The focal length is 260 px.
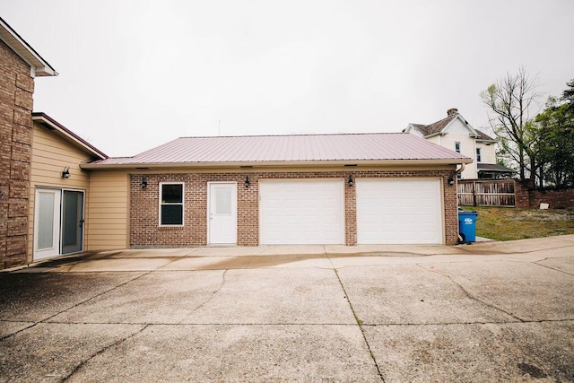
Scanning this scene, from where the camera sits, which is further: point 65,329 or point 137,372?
point 65,329

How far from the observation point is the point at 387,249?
28.0 feet

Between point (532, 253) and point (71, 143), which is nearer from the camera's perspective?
point (532, 253)

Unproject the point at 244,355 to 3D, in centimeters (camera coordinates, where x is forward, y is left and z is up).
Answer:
(270, 44, -170)

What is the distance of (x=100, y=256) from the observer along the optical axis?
8.42 metres

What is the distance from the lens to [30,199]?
759cm

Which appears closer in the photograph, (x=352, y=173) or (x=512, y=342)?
(x=512, y=342)

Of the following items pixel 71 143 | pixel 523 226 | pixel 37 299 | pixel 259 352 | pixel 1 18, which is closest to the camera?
pixel 259 352

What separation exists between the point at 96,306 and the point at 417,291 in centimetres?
535

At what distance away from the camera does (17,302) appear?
4.45m

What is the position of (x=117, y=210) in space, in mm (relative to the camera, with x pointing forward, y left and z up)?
(9789, 6373, -706)

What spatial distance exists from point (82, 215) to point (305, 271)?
8.87 metres

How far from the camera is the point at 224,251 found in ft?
28.9

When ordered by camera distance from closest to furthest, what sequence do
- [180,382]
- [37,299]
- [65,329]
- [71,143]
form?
[180,382] → [65,329] → [37,299] → [71,143]

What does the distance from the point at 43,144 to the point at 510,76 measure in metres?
34.3

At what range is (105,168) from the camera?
975 centimetres

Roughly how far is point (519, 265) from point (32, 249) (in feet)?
42.5

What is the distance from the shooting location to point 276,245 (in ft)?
31.8

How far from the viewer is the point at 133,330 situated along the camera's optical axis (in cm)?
334

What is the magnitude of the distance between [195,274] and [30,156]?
6.32 meters

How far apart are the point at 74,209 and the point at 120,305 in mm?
7261

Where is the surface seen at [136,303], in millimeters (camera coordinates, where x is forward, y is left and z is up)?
(4266, 2455, -1832)

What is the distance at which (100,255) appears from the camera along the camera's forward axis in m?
8.77
